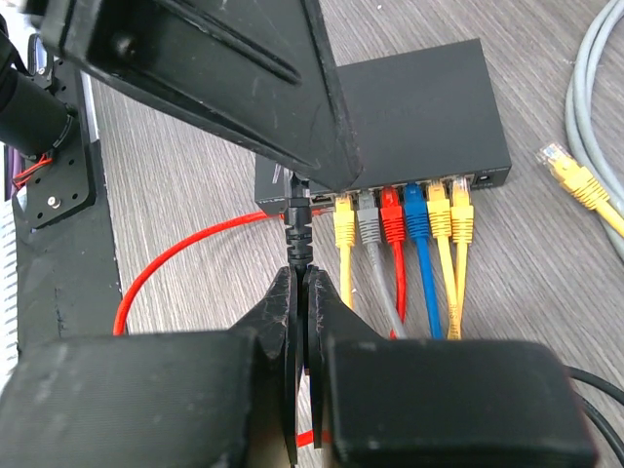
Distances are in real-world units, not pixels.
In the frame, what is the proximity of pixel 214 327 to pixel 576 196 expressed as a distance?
240 mm

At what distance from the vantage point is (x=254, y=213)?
290 mm

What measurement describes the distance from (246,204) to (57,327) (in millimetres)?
187

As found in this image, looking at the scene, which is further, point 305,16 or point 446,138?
point 446,138

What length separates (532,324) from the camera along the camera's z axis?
0.21 m

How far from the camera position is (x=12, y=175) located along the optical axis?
0.39 metres

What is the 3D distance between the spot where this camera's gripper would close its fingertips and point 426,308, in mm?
99

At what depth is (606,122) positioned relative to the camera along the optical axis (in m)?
0.23

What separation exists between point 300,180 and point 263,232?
0.14 meters

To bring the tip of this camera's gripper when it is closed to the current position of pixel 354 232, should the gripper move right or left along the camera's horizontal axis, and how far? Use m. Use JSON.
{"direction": "right", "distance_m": 0.028}

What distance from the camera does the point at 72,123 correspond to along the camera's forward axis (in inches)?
14.54

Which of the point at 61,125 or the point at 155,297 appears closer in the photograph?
the point at 155,297

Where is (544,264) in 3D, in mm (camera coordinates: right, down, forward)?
(134, 18, 220)

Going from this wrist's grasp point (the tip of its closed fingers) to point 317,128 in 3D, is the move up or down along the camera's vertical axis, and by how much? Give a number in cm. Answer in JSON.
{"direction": "up", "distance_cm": 5.0}

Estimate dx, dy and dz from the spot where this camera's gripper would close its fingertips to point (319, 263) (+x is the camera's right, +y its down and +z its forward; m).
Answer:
(0.007, 0.003, 0.112)

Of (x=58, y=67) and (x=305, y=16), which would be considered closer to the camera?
(x=305, y=16)

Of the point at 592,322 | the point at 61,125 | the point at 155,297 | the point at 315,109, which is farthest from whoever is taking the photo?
the point at 61,125

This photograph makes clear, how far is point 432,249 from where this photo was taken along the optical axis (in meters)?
0.24

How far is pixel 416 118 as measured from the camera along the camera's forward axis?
24.3cm

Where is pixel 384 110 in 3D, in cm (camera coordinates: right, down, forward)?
(4.7, -8.1, 25.1)

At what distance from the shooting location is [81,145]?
1.175 feet

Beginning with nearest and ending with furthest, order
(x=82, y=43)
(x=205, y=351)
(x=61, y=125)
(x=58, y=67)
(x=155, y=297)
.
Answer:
(x=205, y=351)
(x=82, y=43)
(x=155, y=297)
(x=61, y=125)
(x=58, y=67)

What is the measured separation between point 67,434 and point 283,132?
97 millimetres

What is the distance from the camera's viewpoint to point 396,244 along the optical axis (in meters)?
0.23

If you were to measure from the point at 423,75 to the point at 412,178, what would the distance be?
0.08 metres

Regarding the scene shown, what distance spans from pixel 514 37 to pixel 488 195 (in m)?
0.12

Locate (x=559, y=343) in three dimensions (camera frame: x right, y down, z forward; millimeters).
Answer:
(134, 60, 206)
